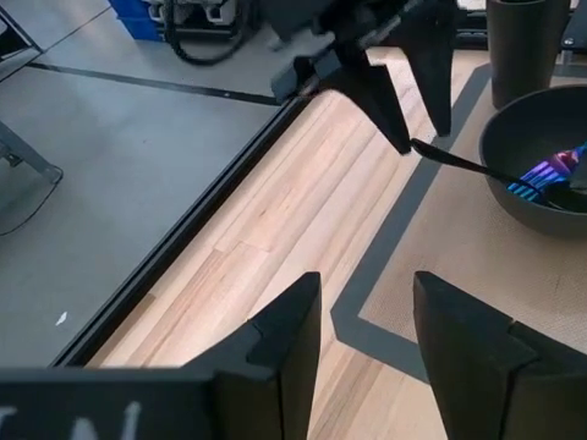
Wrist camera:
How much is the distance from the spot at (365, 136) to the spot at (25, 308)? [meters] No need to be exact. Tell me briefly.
Between the spot at (365, 136) and the spot at (25, 308), the distance is 1.94 meters.
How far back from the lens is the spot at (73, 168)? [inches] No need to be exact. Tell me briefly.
From the lens, the spot at (73, 168) is about 101 inches away.
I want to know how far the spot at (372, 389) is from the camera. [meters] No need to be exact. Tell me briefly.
The distance between the lens and the spot at (372, 389) is 0.30 meters.
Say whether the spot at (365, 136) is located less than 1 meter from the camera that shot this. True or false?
true
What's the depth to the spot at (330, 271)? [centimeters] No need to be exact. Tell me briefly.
The estimated depth of the spot at (330, 271) from the camera is 39 centimeters.
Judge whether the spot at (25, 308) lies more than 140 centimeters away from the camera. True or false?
true
